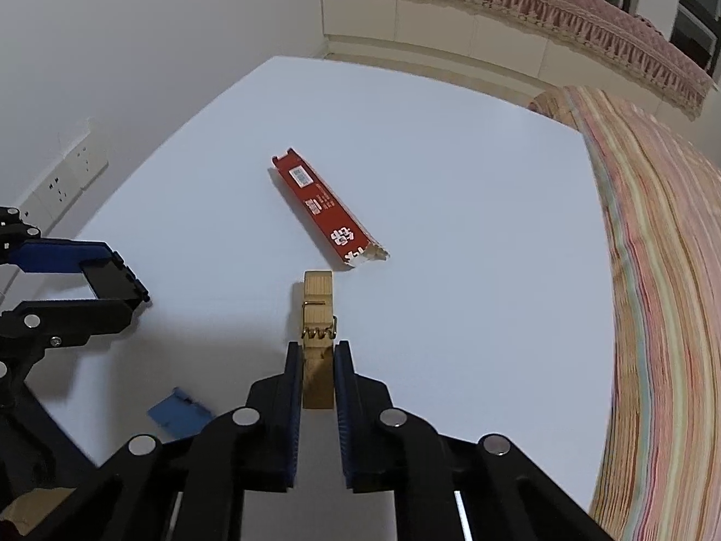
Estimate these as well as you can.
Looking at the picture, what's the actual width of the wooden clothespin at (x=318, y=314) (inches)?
About 0.5 inches, judging by the image.
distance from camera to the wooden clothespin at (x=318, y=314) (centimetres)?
Looks like 13.3 centimetres.
